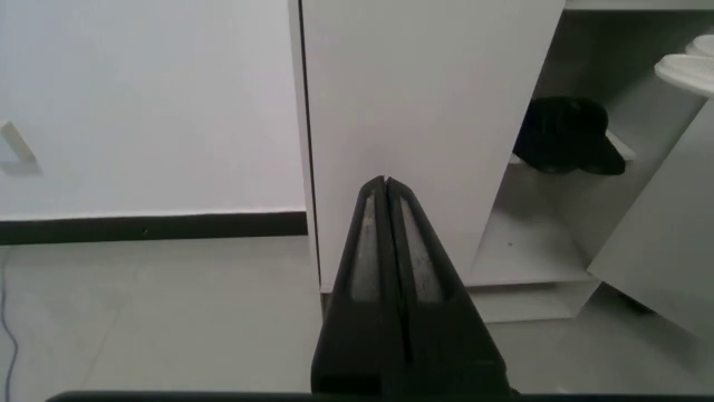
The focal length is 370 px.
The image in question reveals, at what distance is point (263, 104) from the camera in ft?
2.115

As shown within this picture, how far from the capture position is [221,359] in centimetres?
65.7

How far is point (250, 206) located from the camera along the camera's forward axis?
79.3 cm

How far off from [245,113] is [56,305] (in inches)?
21.68

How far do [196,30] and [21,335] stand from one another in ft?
2.164

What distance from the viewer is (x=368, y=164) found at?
423mm

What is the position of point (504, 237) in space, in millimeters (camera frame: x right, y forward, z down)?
(280, 690, 64)

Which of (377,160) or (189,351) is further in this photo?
(189,351)

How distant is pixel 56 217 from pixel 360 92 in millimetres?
778

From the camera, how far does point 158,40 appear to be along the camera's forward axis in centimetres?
56.4

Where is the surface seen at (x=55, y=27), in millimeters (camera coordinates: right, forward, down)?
(-451, 543, -263)

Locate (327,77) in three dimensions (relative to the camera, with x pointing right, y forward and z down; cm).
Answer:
(-2.8, 34.8, -12.0)

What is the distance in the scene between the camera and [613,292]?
2.570 feet

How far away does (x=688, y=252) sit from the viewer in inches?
19.68

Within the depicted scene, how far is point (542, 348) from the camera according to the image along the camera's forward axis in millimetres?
691

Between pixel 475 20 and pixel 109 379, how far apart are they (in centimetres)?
78.0

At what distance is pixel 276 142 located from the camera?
2.285 ft

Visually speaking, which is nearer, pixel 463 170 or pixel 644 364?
pixel 463 170

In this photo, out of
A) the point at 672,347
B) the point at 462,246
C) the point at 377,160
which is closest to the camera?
the point at 377,160

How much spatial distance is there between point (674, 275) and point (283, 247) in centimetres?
69.3

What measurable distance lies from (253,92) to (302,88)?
12.39 inches

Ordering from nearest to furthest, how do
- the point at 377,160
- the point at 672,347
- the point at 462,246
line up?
the point at 377,160 → the point at 462,246 → the point at 672,347

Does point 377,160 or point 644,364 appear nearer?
point 377,160
